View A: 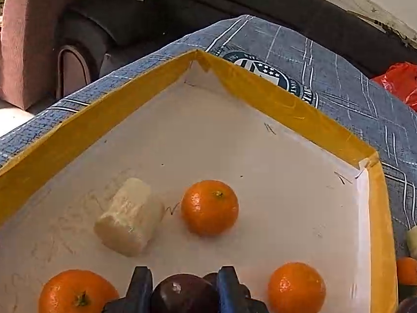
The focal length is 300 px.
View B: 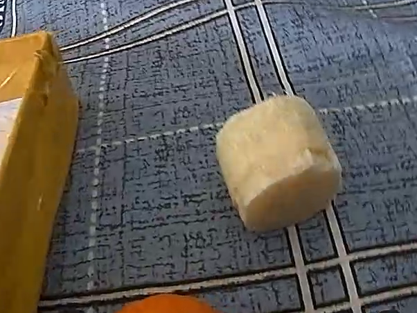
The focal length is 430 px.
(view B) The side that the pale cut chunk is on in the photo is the right.
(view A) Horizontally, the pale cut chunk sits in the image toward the left.
